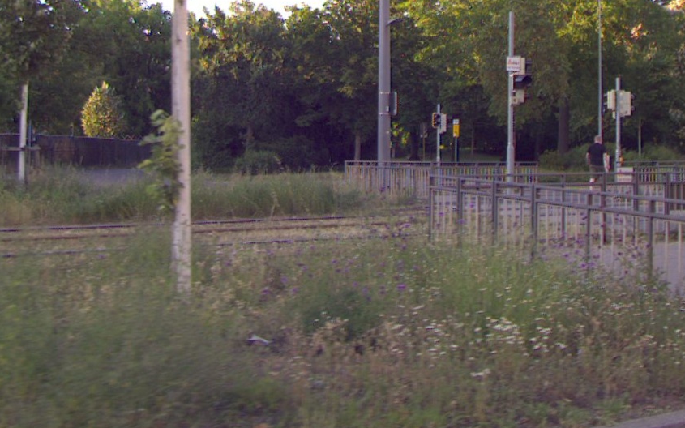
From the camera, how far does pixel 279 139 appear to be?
4667 cm

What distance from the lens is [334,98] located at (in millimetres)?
45310

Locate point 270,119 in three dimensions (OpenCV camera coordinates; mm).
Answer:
(-4722, -5878, 51355)

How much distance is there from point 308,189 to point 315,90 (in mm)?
27265

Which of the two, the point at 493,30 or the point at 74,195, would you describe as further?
the point at 493,30

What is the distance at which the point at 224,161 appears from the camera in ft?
155

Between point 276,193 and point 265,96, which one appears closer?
point 276,193

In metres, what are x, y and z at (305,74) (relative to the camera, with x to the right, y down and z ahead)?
(-2.14, -7.61, 44.92)

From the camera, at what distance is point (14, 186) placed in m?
15.6

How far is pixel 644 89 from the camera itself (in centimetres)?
4234

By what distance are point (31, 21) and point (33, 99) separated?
1564 inches

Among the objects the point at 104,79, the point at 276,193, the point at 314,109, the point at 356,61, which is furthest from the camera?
the point at 104,79

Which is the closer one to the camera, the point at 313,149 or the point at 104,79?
the point at 313,149

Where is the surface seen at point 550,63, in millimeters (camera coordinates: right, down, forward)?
(10665, -7467, 40999)

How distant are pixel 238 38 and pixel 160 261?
1561 inches

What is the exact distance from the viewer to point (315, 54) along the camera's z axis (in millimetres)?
43150

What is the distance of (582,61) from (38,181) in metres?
31.7

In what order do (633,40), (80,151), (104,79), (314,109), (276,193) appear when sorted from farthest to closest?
(104,79), (80,151), (314,109), (633,40), (276,193)

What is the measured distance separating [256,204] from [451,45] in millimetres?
30092

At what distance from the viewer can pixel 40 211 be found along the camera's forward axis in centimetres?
1443

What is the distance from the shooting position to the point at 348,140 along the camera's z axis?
50.4 meters

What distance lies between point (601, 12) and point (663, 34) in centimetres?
503

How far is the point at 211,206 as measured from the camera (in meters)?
15.9
